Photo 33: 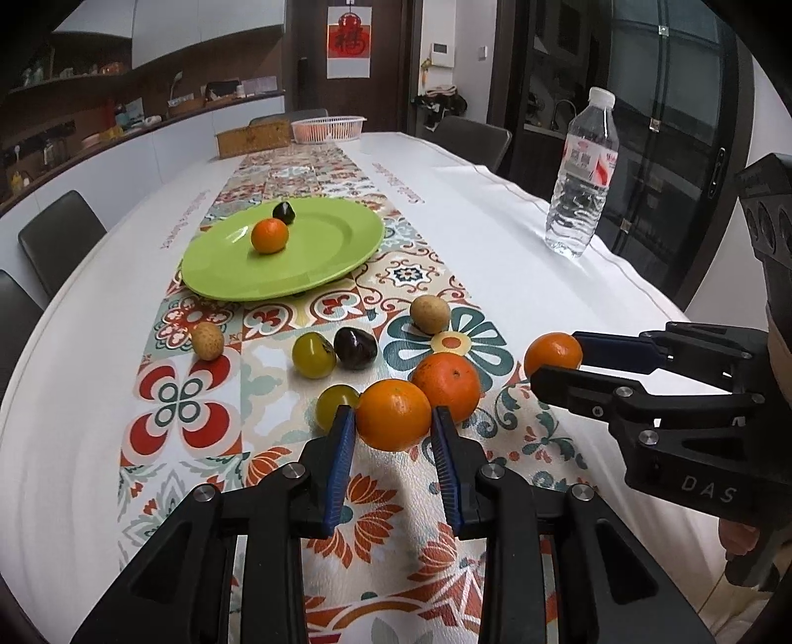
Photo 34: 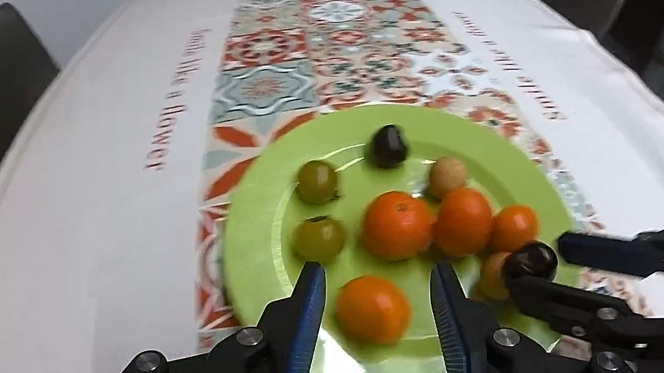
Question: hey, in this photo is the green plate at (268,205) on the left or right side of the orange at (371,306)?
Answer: Left

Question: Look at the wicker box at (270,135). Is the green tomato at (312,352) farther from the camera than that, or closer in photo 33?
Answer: Closer

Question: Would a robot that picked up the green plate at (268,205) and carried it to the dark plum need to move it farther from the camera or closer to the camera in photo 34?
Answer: Closer

